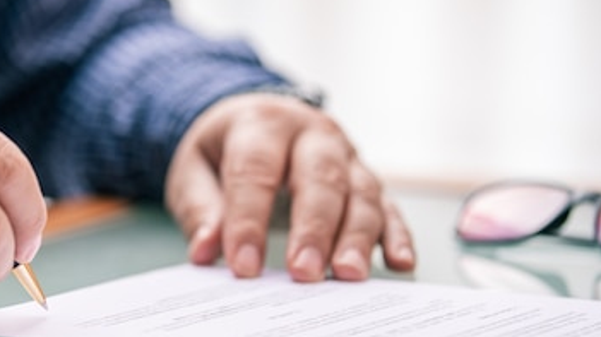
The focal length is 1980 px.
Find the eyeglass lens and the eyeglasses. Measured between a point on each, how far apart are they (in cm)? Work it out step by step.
Eyeglass lens: pixel (511, 212), depth ≈ 91.1 cm
Eyeglasses: pixel (553, 207), depth ≈ 91.7 cm
Offset across the image ≈ 2.1 cm
Depth offset = 91.7 − 91.1 = 0.6 cm
Distance = √(offset across the image² + depth offset²) = √(2.1² + 0.6²) = 2.2 cm
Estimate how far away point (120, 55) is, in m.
1.099
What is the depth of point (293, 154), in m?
0.881
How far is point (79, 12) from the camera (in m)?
1.141
